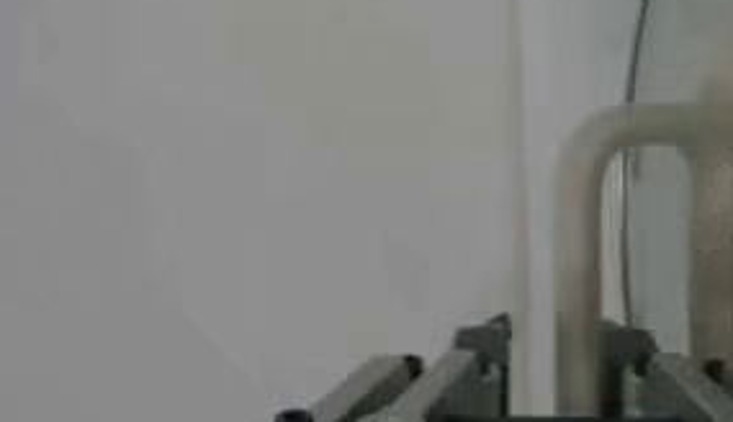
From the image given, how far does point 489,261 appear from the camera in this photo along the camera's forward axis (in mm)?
555

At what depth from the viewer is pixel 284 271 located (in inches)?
21.94

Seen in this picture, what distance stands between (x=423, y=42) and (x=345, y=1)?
5.5 centimetres

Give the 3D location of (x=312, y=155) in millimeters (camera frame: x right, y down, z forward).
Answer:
(-32, -36, 550)

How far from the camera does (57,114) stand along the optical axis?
1.802 feet

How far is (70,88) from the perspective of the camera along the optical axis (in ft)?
1.797

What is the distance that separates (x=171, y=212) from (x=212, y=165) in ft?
0.123

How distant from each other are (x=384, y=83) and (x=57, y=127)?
0.199 meters

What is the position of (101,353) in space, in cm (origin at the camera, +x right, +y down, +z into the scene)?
(-15.8, 8.5, 56.2)

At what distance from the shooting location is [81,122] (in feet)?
1.803

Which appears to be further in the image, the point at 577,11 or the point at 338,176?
the point at 338,176

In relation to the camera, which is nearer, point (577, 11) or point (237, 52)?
point (577, 11)

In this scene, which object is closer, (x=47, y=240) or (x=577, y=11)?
(x=577, y=11)

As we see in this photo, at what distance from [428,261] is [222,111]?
16.0 centimetres

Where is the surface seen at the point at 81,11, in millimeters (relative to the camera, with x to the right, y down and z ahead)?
(-172, -123, 544)

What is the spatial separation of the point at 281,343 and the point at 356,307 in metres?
0.051

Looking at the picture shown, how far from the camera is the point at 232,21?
54.3 centimetres

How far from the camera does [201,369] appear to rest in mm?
563

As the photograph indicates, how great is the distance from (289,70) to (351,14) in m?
0.053

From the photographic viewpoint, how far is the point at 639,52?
32.4 cm

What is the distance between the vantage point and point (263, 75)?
54.6 cm
